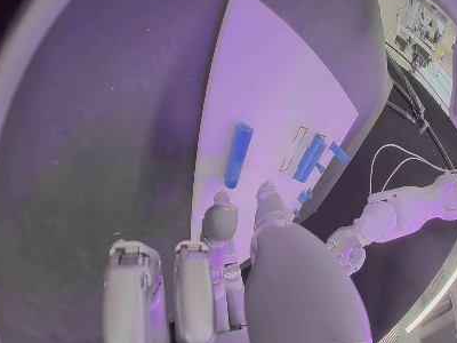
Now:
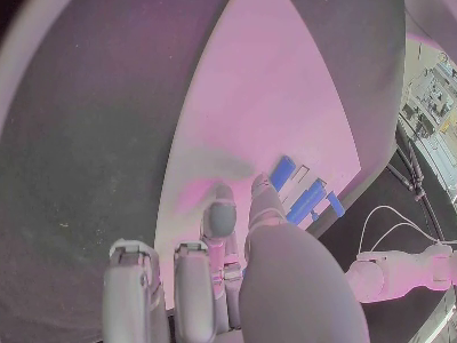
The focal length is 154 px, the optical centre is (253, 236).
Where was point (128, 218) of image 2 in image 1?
[169, 211]
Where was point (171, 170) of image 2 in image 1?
[201, 162]
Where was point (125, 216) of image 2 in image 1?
[166, 210]
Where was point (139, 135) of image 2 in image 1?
[173, 143]
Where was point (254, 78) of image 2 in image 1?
[251, 74]
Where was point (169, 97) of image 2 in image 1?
[192, 109]
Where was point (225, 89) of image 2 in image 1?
[232, 90]
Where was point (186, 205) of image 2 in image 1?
[214, 186]
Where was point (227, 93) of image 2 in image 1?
[234, 92]
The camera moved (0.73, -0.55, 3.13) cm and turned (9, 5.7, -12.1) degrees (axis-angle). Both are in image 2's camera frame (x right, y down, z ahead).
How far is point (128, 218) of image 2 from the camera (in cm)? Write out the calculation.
Same point in image 1: (169, 211)
Lens distortion: too large to triangulate
Depth ≈ 9.5 cm
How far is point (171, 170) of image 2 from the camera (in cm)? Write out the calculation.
Same point in image 1: (201, 162)
Lens distortion: too large to triangulate
Depth ≈ 8.8 cm
